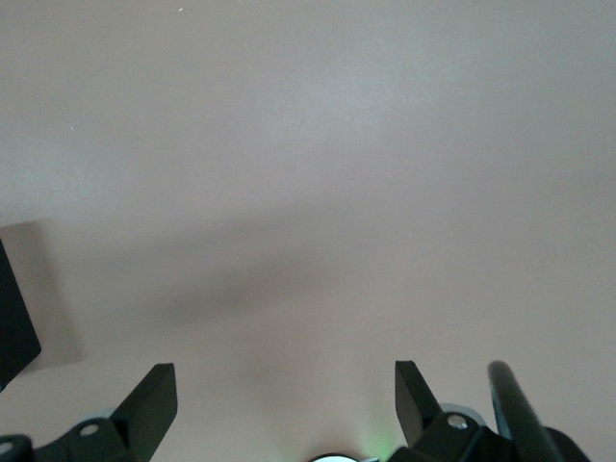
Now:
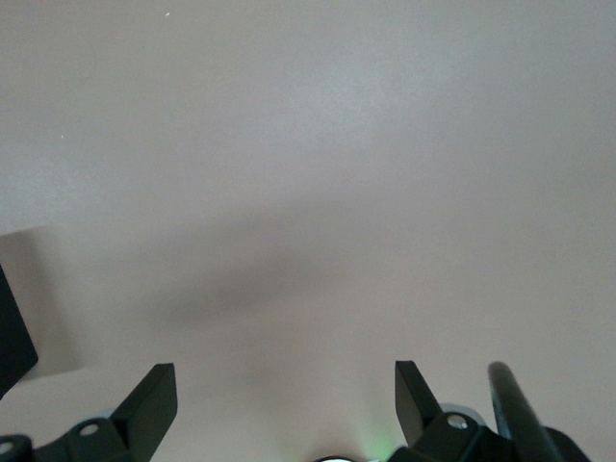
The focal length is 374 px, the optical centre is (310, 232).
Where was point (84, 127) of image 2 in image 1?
[94, 119]
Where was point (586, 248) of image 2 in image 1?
[588, 251]
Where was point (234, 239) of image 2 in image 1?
[240, 234]
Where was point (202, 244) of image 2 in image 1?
[208, 239]
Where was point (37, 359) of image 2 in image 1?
[40, 350]
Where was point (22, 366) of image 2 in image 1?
[25, 356]
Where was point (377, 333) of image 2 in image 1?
[380, 331]
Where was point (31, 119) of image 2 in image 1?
[41, 110]
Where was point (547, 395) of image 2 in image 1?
[546, 397]
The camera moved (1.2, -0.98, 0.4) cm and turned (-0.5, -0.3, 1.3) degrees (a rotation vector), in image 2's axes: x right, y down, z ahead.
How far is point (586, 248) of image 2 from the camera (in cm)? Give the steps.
In image 1: (588, 251)
Lens distortion: small
Without the rotation = (588, 251) rotated by (0.5, 0.3, -1.3) degrees = (591, 241)
Shift in y = 241 − 248 = -7 px, too small to triangulate
Estimated depth ≈ 60.0 cm
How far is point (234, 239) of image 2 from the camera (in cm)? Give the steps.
In image 1: (240, 234)
Lens distortion: small
Without the rotation = (240, 234) rotated by (0.5, 0.3, -1.3) degrees = (242, 232)
Shift in x = 242 − 234 = 8 px, too small to triangulate
Estimated depth ≈ 59.0 cm
